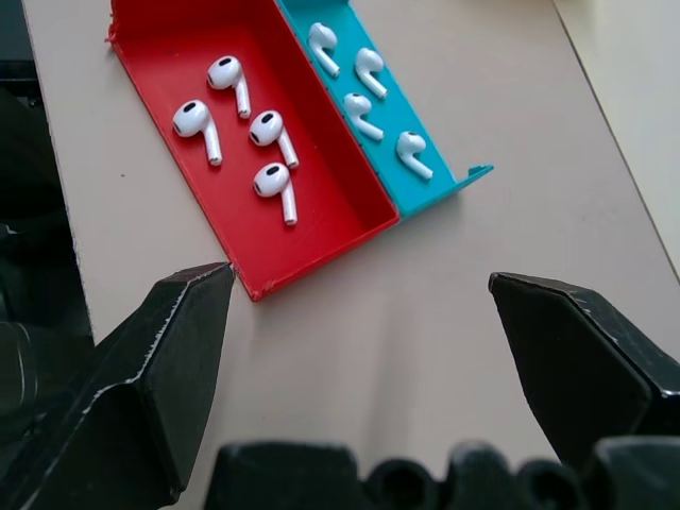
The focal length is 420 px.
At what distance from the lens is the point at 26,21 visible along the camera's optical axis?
0.629 feet

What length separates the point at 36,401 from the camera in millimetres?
340

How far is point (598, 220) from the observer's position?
301 mm

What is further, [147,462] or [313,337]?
[313,337]

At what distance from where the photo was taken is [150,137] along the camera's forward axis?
0.196 metres

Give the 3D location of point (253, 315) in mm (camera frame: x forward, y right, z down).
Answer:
(189, -36, 28)

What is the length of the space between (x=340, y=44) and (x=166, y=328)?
0.768ft

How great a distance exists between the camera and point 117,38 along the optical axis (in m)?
0.197

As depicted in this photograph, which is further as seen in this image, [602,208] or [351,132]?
[602,208]

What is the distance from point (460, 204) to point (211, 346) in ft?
0.662

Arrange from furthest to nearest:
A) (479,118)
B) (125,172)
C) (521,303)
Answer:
(479,118) > (125,172) > (521,303)

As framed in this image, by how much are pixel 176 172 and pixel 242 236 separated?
0.140 feet

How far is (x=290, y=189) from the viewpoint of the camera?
20.6 cm

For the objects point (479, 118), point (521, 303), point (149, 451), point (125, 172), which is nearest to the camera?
point (149, 451)

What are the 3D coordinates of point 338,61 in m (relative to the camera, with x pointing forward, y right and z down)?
(0.249, 0.002, -0.113)

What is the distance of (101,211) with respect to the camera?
0.587ft

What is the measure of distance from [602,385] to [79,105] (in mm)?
217

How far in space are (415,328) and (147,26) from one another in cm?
19.7

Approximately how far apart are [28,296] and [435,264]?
0.832 m

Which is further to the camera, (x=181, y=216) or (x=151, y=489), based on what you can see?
(x=181, y=216)

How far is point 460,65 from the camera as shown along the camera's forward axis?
11.56 inches

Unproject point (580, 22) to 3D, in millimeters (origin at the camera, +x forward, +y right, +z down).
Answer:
(374, 219, -205)

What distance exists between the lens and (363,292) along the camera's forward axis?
0.697 ft
